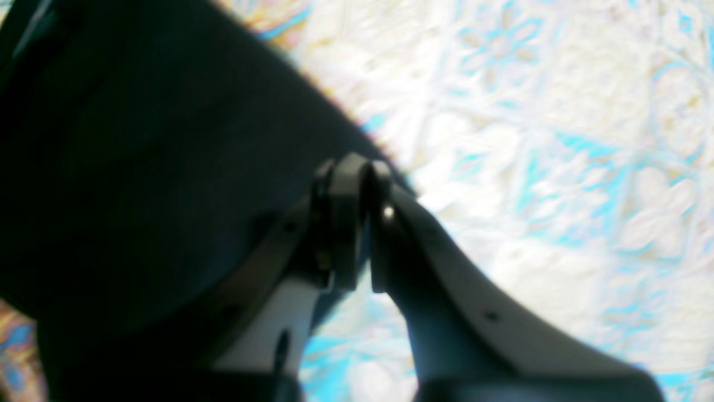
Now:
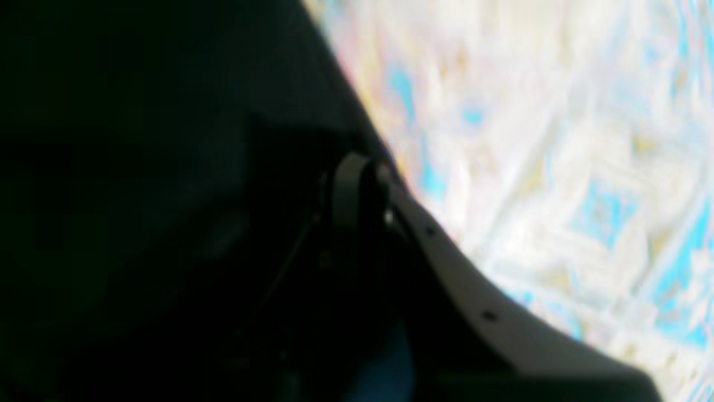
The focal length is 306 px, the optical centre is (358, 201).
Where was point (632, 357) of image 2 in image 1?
[505, 262]
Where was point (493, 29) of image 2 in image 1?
[359, 100]
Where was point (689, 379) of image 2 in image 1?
[548, 269]
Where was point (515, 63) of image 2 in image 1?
[375, 113]
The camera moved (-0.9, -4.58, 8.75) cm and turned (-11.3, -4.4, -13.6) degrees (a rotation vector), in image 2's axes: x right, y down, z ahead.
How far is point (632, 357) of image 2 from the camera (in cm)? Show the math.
In image 1: (505, 262)
Lens distortion: small
Corrected for the turn = (505, 262) rotated by (11.3, 4.4, 13.6) degrees = (518, 238)
Shift in y = 238 - 357 = -119 px
Pixels from centre = 238 - 201 = 37 px
Depth = (focal length × move down - pixels from centre × move ahead) / shift = (306 × (-4.58) - 37 × 8.75) / (-119) = (-1401.48 - 323.75) / (-119) = -1725.23 / (-119) = 14.5 cm
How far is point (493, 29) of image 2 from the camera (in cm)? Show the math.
In image 1: (359, 100)
Lens distortion: small
Corrected for the turn = (359, 100) rotated by (11.3, 4.4, 13.6) degrees = (417, 33)
Shift in x = 417 - 493 = -76 px
Pixels from centre = 417 - 358 = 59 px
Depth = (focal length × move right - pixels from centre × move ahead) / shift = (306 × (-0.9) - 59 × 8.75) / (-76) = (-275.4 - 516.25) / (-76) = -791.65 / (-76) = 10.4 cm
